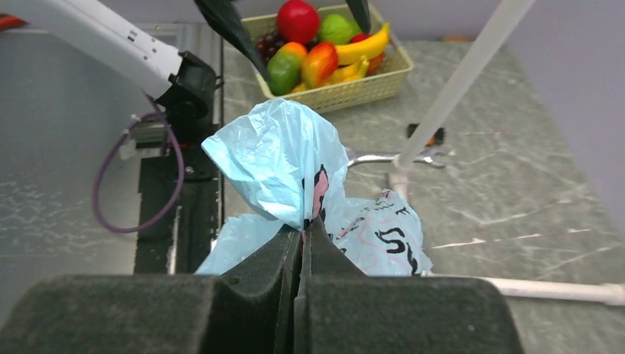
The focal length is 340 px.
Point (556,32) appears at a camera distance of 28 inches.
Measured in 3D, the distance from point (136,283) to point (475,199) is 26 inches.
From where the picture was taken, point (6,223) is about 19 inches away.
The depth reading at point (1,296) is 17 inches.
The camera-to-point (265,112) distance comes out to 5 inches.
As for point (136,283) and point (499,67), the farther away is point (499,67).
